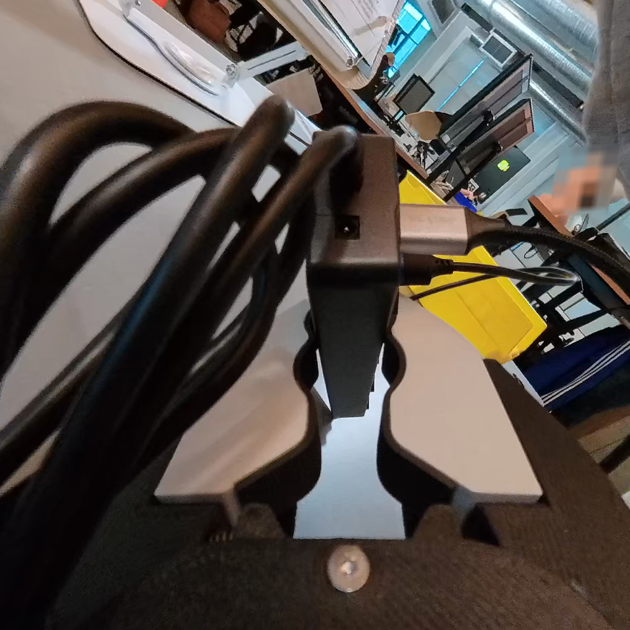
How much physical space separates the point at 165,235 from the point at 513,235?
204 millimetres

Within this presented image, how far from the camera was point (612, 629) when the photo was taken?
0.129 feet

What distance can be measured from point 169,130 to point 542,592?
8.3 cm

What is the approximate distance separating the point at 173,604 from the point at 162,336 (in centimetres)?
3.5

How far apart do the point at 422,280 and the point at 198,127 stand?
352mm

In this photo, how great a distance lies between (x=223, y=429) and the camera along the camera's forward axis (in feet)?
0.254

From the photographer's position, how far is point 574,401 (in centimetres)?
174.5

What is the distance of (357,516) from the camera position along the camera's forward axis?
0.619 ft

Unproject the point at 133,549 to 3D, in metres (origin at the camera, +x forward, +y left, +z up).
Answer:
(0.058, 0.028, -0.037)

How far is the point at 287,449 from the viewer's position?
7.2 cm

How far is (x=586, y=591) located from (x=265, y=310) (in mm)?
67

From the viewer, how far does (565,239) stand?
10.5 centimetres

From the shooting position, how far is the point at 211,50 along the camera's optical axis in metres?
0.606

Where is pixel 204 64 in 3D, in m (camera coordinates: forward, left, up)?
(0.502, 0.140, 0.329)

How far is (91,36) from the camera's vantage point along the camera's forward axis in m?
0.347

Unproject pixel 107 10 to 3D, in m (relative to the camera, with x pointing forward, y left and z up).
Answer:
(0.400, 0.206, 0.308)

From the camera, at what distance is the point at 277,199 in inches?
2.31

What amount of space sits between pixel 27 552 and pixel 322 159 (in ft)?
0.224
